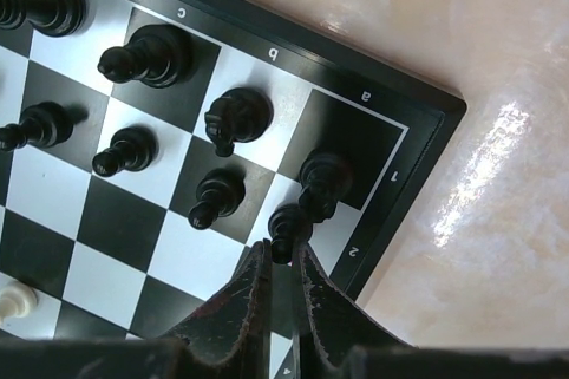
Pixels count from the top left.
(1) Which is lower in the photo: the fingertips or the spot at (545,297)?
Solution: The spot at (545,297)
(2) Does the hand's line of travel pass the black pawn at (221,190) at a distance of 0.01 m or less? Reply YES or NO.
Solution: NO
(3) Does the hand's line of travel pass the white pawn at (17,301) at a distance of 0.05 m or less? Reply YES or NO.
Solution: NO
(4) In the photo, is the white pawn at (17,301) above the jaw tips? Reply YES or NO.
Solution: NO
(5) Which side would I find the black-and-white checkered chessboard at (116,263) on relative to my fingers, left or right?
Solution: Left
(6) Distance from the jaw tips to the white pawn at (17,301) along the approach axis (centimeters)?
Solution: Around 0.8 cm
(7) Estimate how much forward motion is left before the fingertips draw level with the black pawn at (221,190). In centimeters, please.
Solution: Around 2.0 cm
